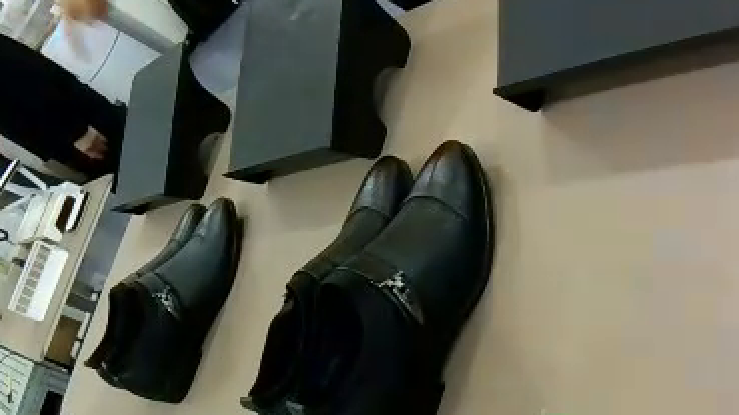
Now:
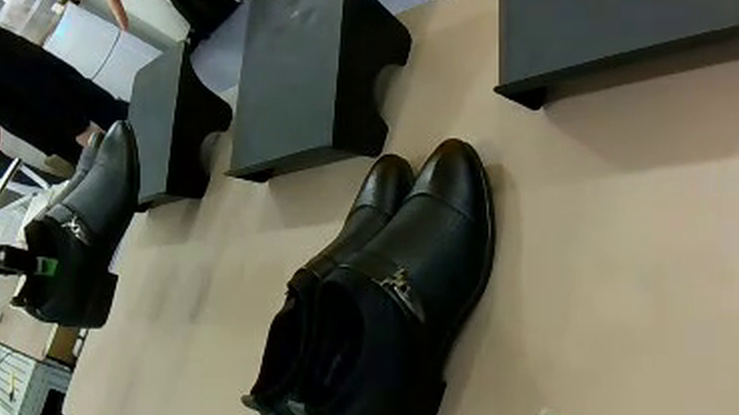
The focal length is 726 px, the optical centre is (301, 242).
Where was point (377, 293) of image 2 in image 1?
[376, 295]
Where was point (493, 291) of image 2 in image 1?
[492, 293]
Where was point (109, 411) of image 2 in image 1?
[107, 413]
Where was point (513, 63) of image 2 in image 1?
[511, 65]
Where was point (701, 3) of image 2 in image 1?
[699, 5]
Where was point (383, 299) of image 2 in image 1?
[382, 301]
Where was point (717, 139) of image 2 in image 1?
[715, 141]
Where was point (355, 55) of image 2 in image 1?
[354, 57]
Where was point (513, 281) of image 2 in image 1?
[511, 283]
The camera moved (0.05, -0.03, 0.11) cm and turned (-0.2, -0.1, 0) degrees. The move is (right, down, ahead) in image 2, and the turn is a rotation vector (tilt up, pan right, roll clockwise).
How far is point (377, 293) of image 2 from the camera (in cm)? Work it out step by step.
Match in image 1: (376, 295)
Lens distortion: small
Without the rotation = (376, 295) rotated by (0.2, 0.1, 0) degrees = (377, 292)
Disparity in y = 292 − 293 = -1 px, too small to triangulate
Depth by eye ≈ 51.3 cm
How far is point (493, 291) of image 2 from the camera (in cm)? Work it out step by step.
Match in image 1: (492, 293)
Lens distortion: small
Without the rotation = (492, 293) rotated by (0.2, 0.1, 0) degrees = (493, 290)
Disparity in y = 290 − 291 = -1 px, too small to triangulate
Depth by eye ≈ 54.0 cm
